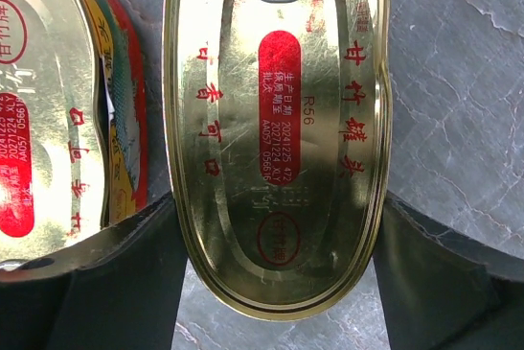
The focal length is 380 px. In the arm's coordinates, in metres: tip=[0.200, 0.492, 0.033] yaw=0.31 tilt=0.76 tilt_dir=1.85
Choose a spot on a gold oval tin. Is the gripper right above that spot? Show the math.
Gold oval tin: pixel (61, 176)
Going straight down, the gripper lands at: (279, 196)
Offset right in the picture: about -0.075 m
Offset up in the picture: about 0.011 m
Picture right, in the arm's axes = (cos(yaw), sin(yaw)) = (cos(0.31), sin(0.31)) = (0.952, 0.305)
Picture up, in the arm's axes = (-sin(yaw), cos(yaw)) = (-0.305, 0.952)
Move = offset right * picture right + offset up * picture up = -0.075 * (0.952, 0.305) + 0.011 * (-0.305, 0.952) = (-0.075, -0.012) m
Target = tip + move = (0.200, 0.492) + (-0.075, -0.012) = (0.125, 0.480) m
Length of the move = sqrt((-0.075)^2 + (-0.012)^2) = 0.076 m
Lined up (within 0.02 m)? 0.076 >= 0.02, so no
